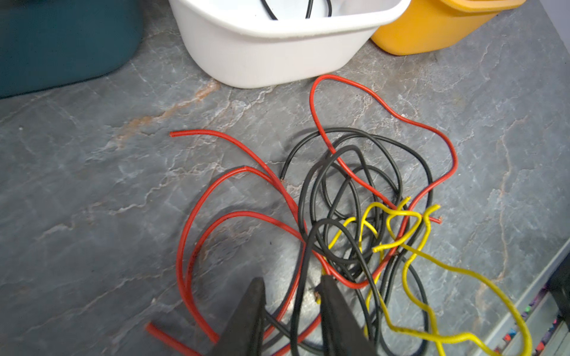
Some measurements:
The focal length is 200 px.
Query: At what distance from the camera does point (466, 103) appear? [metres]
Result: It's about 0.233 metres away.
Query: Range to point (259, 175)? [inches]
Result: Around 5.6 inches.
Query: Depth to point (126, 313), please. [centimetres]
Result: It's 10.8 centimetres away.
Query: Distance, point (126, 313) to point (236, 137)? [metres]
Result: It comes to 0.114 metres.
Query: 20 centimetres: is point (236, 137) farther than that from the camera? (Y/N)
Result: N
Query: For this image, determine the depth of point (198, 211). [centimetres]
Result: That's 12.8 centimetres.
